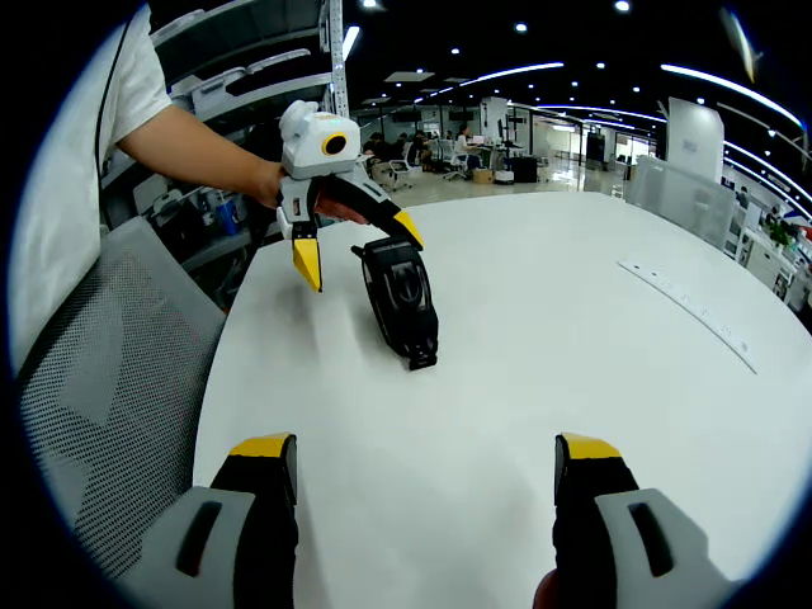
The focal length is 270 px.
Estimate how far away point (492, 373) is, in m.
0.205
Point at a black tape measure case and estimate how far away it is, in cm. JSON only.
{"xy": [396, 278], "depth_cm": 20.2}
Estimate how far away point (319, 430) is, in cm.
17.4
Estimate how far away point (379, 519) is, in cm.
12.1
